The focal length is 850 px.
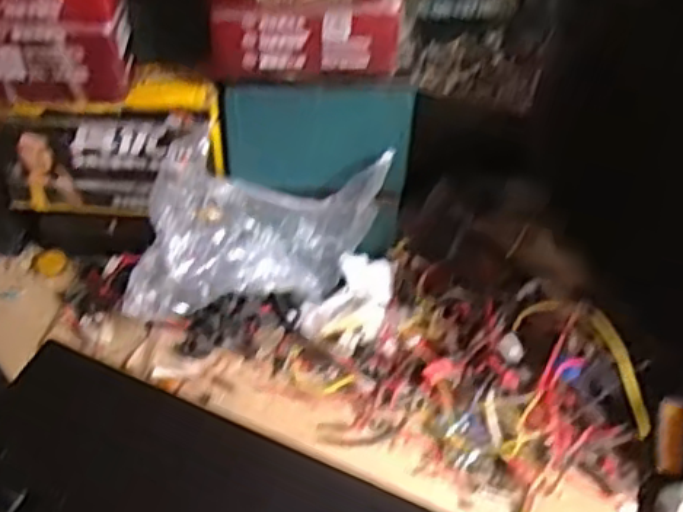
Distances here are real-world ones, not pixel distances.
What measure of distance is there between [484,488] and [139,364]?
0.453m

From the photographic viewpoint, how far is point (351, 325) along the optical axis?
3.645ft

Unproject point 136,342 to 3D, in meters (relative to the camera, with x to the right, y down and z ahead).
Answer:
(-0.273, 0.115, 1.099)

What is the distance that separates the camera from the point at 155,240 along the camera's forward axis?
1.066 meters

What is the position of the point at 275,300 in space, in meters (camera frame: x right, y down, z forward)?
(-0.086, 0.058, 1.110)

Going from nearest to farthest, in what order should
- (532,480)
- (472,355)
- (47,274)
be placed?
(532,480), (472,355), (47,274)

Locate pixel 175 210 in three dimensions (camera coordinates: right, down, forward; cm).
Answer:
(-20.8, -5.8, 105.3)

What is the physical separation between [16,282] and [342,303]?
479 mm

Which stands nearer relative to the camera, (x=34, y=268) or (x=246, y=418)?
(x=246, y=418)

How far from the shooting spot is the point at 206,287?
1054 millimetres

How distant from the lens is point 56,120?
104.7cm

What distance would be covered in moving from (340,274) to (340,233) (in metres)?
0.072

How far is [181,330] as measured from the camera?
111.3 cm

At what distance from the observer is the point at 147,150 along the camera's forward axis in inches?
42.48

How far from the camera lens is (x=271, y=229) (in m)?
1.091

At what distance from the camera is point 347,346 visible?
43.08 inches

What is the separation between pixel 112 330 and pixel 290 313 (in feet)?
0.791

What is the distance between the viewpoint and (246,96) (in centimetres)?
106.5

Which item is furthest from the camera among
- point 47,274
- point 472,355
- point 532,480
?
point 47,274

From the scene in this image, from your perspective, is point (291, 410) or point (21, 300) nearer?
point (291, 410)

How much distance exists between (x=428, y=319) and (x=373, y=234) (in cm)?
13.5

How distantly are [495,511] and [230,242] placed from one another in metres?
0.454

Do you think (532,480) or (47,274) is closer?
(532,480)
